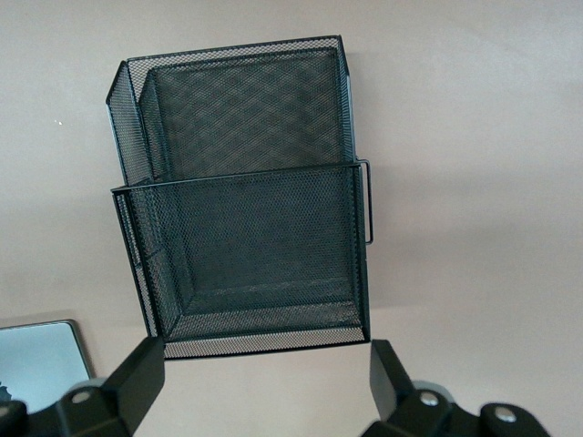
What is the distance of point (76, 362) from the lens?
0.57 metres

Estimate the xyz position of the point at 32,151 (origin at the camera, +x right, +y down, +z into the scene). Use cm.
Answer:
(-36.6, -9.6, 48.9)

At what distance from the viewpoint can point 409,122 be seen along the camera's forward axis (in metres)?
0.47

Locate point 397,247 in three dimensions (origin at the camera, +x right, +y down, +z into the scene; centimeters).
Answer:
(15.3, 4.0, 52.1)

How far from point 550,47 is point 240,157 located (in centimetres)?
42.7

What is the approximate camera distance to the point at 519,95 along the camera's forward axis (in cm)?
46.3

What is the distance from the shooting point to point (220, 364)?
579 mm

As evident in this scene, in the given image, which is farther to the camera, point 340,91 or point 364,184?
point 340,91

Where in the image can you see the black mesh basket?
[247, 199]

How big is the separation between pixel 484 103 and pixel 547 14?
0.12 meters

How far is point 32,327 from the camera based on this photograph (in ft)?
1.83

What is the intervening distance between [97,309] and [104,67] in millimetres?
361

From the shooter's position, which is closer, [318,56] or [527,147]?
[318,56]

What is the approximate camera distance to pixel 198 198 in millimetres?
500

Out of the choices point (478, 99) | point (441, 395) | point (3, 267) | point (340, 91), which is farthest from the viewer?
point (3, 267)

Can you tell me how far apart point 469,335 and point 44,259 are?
2.211 ft

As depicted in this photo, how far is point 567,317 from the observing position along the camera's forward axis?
21.60 inches

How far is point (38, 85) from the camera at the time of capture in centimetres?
46.6
